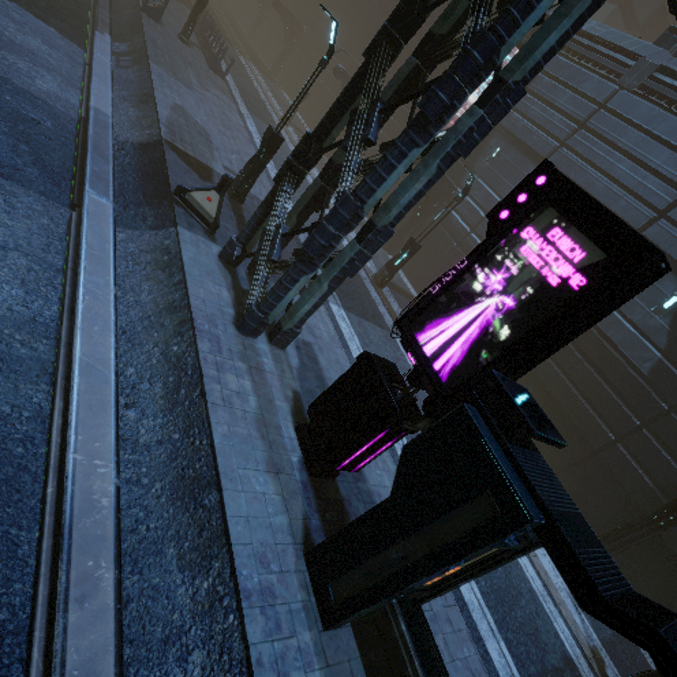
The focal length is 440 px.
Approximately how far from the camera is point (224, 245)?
39.4 ft

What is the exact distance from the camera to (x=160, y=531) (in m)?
5.99

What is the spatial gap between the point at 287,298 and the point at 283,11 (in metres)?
43.9

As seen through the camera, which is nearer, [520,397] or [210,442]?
[520,397]

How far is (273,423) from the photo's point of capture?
8.21 meters

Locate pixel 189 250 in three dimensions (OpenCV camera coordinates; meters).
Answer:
(-3.60, -2.07, 10.48)

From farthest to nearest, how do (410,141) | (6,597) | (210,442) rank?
(410,141) > (210,442) > (6,597)

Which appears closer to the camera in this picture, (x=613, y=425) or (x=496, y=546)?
(x=496, y=546)

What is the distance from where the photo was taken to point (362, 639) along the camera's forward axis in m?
6.17

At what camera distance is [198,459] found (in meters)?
6.77

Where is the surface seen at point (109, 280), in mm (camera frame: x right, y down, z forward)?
(-4436, -1097, 8344)

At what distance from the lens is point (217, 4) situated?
178 feet

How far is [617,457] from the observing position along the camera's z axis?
51.0 feet

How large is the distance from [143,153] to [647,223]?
59.5ft

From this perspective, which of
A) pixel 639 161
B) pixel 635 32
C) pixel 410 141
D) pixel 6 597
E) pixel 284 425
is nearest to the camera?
pixel 6 597

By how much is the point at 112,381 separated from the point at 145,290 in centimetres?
336

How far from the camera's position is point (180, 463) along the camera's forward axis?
6.76 metres

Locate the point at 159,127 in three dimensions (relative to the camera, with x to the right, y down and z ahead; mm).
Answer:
(-5971, -6895, 14781)

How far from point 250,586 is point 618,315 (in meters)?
16.9

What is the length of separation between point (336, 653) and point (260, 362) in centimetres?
552

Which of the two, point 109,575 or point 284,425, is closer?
point 109,575

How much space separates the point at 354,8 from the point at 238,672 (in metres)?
45.7

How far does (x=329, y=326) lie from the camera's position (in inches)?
519
